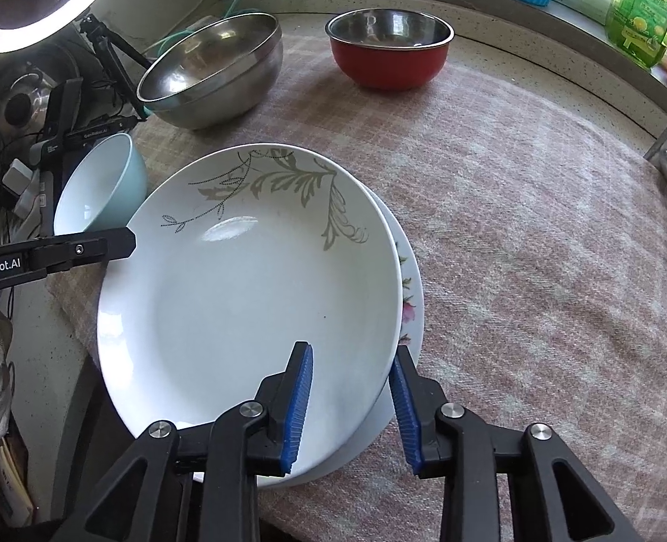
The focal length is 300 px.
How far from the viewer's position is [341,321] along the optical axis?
0.468 feet

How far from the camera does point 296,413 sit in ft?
0.269

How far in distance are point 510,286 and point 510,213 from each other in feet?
0.171

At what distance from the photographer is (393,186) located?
20.1 centimetres

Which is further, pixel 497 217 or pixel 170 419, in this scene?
pixel 497 217

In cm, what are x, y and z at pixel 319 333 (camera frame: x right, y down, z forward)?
(-0.7, 3.0, 14.6)

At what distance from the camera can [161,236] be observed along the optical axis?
17.6cm

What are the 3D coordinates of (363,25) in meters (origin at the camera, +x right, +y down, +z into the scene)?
(0.026, -0.243, 0.227)

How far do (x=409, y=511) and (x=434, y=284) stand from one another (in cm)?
14.1

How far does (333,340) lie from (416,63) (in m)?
0.210

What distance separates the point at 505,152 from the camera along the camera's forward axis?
0.650 feet

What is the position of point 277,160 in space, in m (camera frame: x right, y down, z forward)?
(-0.032, -0.062, 0.161)

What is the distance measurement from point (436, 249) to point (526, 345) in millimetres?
84

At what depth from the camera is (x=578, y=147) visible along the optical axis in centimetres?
19.2

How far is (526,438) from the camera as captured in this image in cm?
6.0

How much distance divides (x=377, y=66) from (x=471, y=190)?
121 mm

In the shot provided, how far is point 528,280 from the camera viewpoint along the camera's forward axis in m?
0.164

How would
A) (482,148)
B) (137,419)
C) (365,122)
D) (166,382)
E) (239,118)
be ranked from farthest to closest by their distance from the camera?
(239,118), (365,122), (482,148), (166,382), (137,419)

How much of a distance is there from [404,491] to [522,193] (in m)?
0.211

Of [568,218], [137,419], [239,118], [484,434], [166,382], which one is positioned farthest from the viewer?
[239,118]

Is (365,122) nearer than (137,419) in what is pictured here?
No

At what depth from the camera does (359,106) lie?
0.767 feet

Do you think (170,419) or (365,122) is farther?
(365,122)
